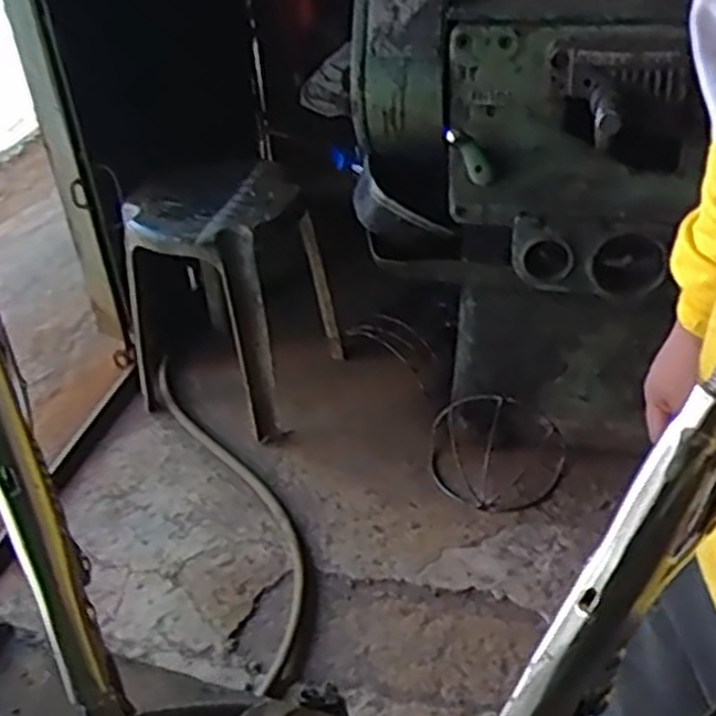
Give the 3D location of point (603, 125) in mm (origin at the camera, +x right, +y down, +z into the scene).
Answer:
(291, -275, 1024)

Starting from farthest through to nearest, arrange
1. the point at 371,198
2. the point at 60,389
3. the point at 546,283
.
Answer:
the point at 60,389, the point at 371,198, the point at 546,283

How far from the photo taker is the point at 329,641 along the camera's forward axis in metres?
1.293

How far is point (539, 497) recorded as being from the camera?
1500 millimetres

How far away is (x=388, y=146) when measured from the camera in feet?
4.258

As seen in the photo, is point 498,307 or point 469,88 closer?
point 469,88

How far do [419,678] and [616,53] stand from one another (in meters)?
0.889

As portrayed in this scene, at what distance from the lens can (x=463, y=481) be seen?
1531mm

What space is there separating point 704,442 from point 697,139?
3.390 ft

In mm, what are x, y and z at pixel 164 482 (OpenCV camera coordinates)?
(-348, 223, 1542)

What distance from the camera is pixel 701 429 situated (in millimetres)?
200

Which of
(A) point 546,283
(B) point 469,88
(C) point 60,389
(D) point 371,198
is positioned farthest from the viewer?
(C) point 60,389

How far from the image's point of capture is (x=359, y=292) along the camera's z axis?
1746 mm

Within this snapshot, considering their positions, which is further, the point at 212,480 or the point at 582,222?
the point at 212,480

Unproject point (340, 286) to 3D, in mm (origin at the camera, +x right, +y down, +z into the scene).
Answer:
(-34, -140, 1704)

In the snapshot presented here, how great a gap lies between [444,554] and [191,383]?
1.975 feet

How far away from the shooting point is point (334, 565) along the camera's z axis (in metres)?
1.396

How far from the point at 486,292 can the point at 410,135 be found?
355mm

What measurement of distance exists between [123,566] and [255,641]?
0.267m

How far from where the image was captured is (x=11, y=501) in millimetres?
261

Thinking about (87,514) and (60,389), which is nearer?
(87,514)

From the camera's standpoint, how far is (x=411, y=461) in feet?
5.289

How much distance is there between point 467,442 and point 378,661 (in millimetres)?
477
